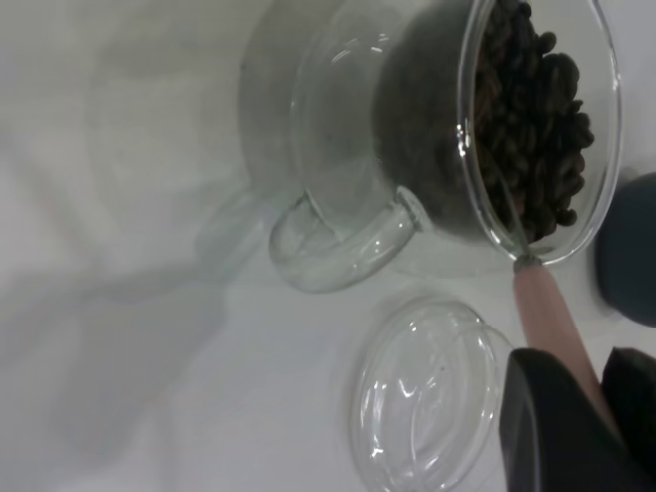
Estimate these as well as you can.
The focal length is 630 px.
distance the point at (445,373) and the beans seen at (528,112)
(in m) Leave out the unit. 0.137
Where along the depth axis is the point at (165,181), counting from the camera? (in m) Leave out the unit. 0.194
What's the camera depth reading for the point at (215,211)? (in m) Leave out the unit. 0.206
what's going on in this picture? a dark gripper holds a utensil with a pink handle whose tip is in a clear container of dark brown beans, with a clear lid lying nearby on a white surface.
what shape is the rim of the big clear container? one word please round
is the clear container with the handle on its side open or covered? it's open, with nothing covering the top.
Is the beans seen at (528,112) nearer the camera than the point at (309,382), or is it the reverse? beans seen at (528,112)
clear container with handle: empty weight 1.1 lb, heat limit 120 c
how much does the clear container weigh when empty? 1.1 lb
